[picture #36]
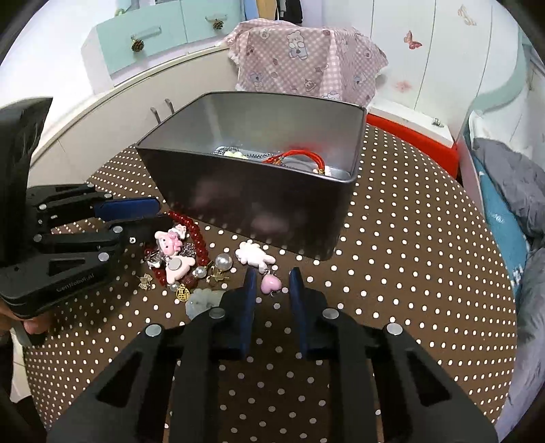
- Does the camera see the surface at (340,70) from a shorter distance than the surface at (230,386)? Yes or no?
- No.
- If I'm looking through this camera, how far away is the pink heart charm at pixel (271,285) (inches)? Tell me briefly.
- Maybe 4.7 inches.
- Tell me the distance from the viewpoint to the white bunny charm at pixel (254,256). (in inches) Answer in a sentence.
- The depth is 5.2 inches.
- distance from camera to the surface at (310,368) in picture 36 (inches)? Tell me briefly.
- Roughly 3.7 inches.
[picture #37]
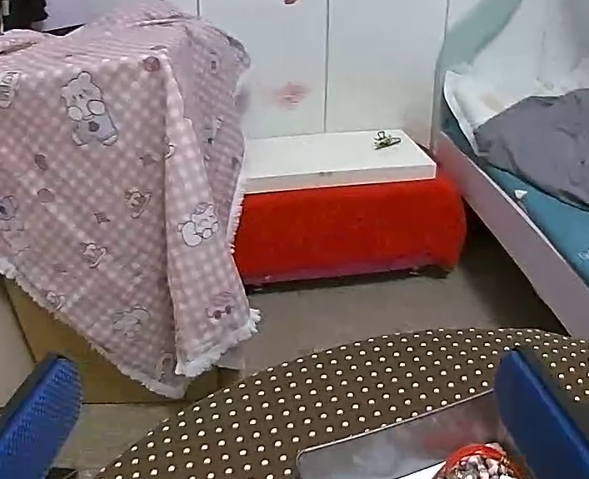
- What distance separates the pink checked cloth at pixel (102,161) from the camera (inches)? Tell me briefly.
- About 33.6 inches.
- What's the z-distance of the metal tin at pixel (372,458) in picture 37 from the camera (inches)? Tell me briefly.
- Close to 10.4 inches.
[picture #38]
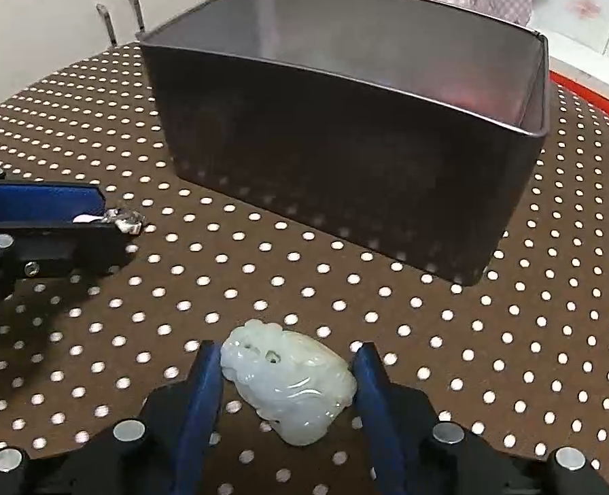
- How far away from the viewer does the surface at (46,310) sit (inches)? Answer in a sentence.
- The camera is 5.5 inches from the surface at (46,310).
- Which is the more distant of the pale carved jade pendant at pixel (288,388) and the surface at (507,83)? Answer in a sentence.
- The surface at (507,83) lies farther out.
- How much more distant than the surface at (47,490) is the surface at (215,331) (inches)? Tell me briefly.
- 3.1 inches more distance.
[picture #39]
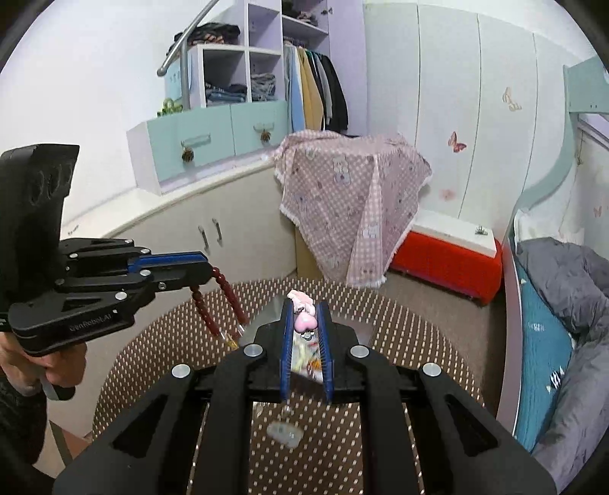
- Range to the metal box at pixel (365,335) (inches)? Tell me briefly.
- 10.4 inches or so.
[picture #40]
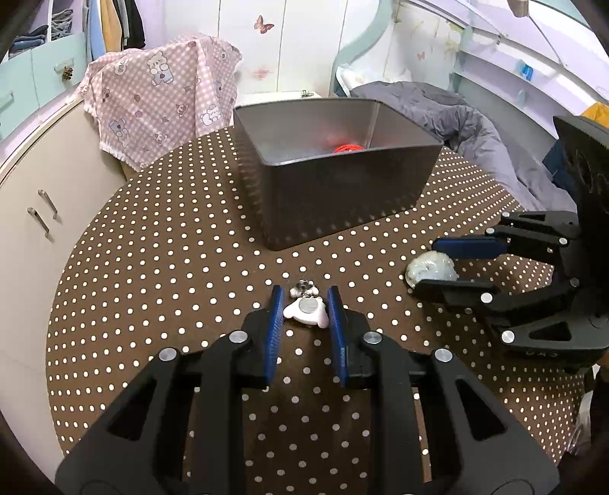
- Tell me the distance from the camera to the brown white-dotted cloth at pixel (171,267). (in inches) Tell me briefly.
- Somewhere near 5.5 inches.
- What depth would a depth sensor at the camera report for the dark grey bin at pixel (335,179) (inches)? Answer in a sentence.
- That's 5.1 inches.
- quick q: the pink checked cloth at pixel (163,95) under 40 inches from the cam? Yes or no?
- Yes.
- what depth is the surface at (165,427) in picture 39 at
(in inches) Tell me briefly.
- Estimated at 1.6 inches.
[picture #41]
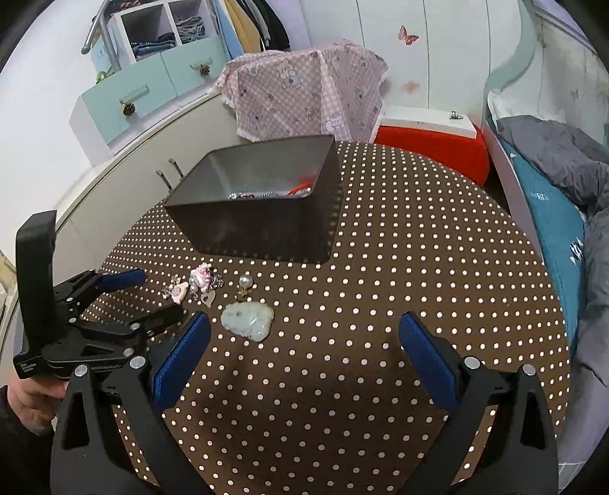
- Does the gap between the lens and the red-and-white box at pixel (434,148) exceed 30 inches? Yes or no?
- Yes.
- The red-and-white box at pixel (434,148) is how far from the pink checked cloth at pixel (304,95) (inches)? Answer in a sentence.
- My estimate is 29.7 inches.
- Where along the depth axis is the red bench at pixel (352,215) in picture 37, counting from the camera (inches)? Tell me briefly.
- Depth: 56.4 inches.
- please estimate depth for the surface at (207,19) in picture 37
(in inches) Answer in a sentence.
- The surface at (207,19) in picture 37 sits about 56.2 inches away.
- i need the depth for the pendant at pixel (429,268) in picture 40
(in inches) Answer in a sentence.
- It's roughly 5.7 inches from the lens.
